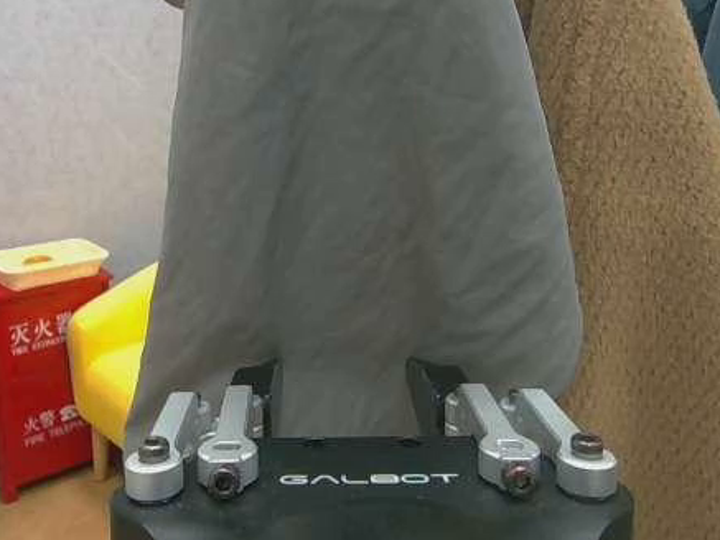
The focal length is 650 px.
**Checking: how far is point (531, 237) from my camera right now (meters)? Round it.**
Maybe 0.20 m.

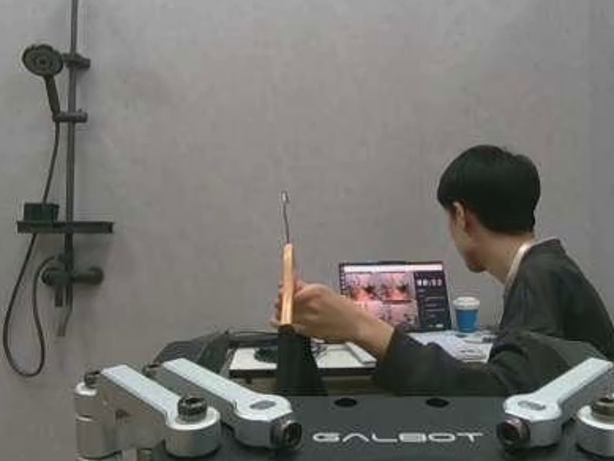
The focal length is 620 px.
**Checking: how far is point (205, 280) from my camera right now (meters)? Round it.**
Maybe 2.13 m.

